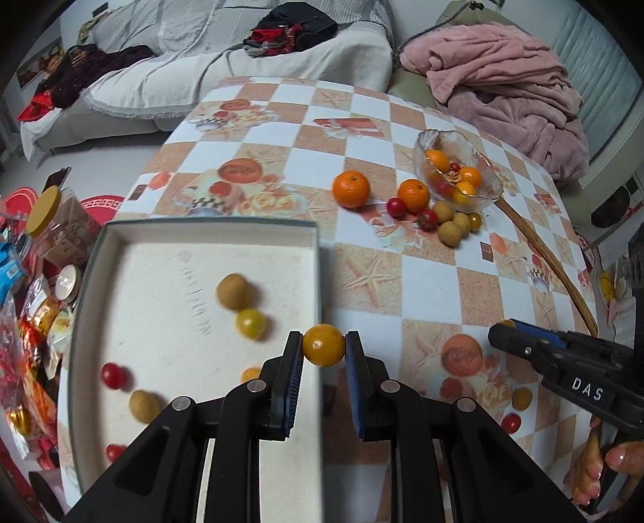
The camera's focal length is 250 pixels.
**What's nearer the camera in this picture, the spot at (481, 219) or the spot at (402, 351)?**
spot at (402, 351)

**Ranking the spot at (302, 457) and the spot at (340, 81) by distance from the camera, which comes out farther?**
spot at (340, 81)

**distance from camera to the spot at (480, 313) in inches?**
8.6

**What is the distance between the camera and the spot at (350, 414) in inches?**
6.6

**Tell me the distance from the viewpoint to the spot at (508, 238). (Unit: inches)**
10.7

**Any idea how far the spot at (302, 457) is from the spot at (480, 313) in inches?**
8.4

